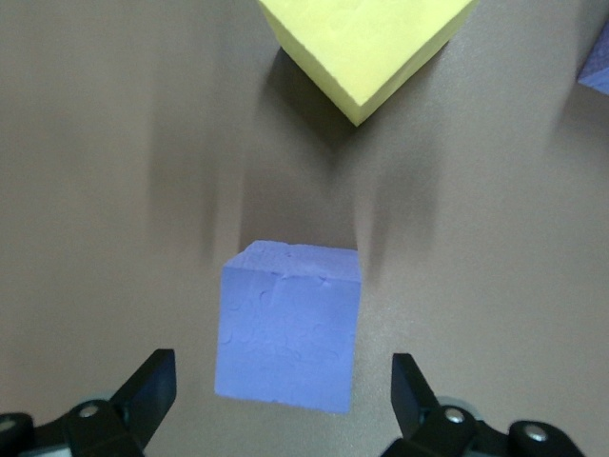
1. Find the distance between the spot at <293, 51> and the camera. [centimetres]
16.6 centimeters
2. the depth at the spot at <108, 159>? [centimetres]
21.2 centimeters
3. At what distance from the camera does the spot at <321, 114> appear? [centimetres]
19.6 centimeters
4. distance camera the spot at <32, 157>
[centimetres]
21.7 centimeters
